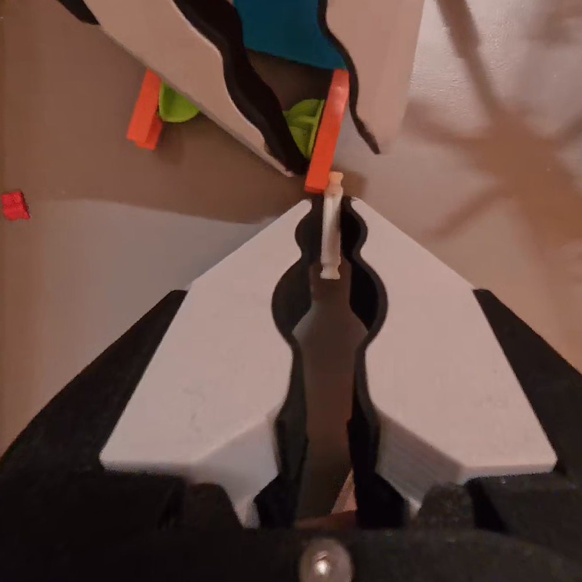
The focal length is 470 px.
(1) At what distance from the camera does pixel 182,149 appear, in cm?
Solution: Roughly 15.4cm
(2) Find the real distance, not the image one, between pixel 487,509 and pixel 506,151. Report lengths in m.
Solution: Roughly 0.125m
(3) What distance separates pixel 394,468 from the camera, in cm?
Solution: Roughly 7.4cm
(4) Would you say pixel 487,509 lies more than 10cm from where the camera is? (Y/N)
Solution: N
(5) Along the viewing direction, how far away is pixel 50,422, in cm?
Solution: Roughly 7.4cm
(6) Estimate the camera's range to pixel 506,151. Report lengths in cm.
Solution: Roughly 14.8cm
